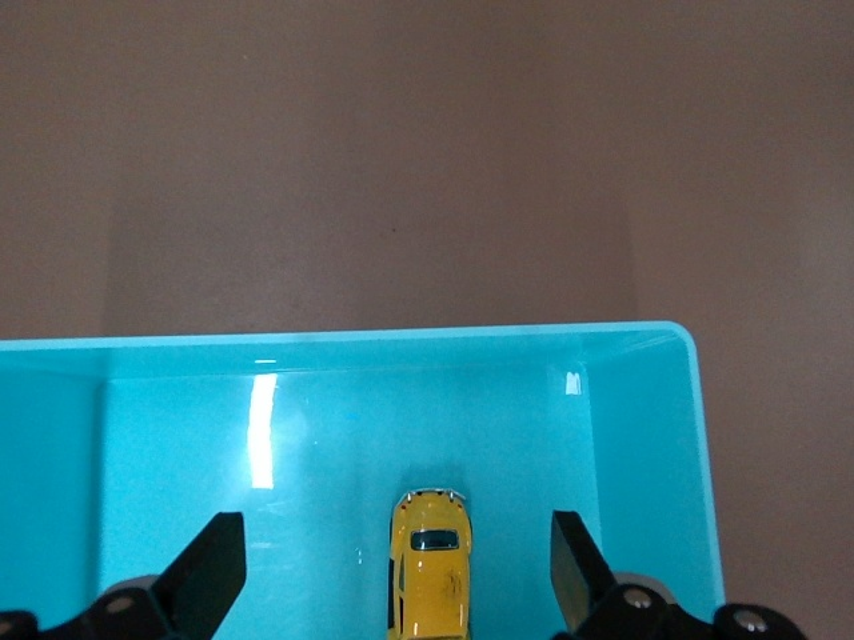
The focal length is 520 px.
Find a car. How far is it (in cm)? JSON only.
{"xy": [431, 526], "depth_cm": 27.0}
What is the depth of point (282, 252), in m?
0.317
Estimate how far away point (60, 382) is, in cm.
26.0
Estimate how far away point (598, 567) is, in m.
0.117
